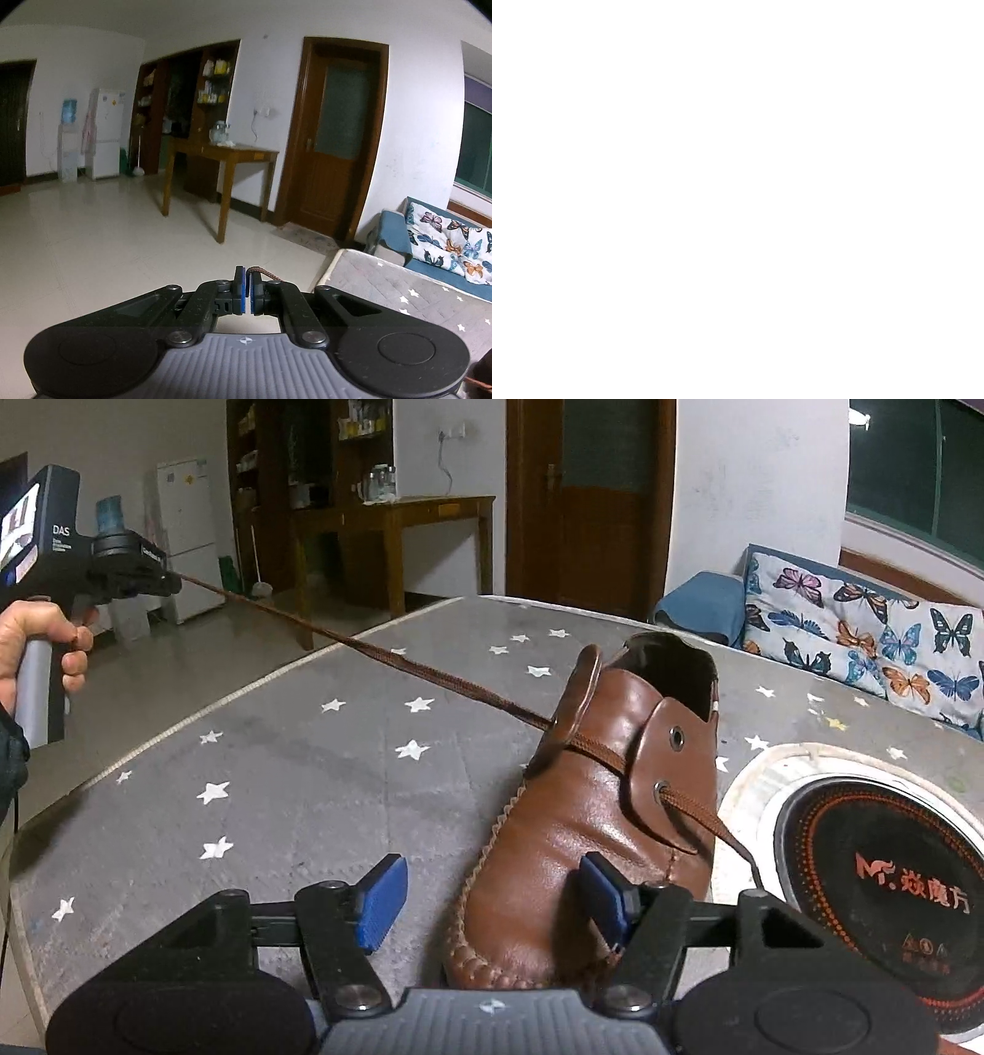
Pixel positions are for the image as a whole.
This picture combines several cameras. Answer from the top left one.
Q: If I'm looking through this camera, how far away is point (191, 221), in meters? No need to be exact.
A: 2.22
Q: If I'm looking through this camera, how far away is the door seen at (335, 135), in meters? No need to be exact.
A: 2.12
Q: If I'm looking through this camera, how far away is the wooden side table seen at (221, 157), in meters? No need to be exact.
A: 1.69
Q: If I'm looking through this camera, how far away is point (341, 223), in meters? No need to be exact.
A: 2.26
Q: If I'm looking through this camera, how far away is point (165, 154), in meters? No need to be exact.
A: 3.90
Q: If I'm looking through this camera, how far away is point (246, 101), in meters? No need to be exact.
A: 2.32
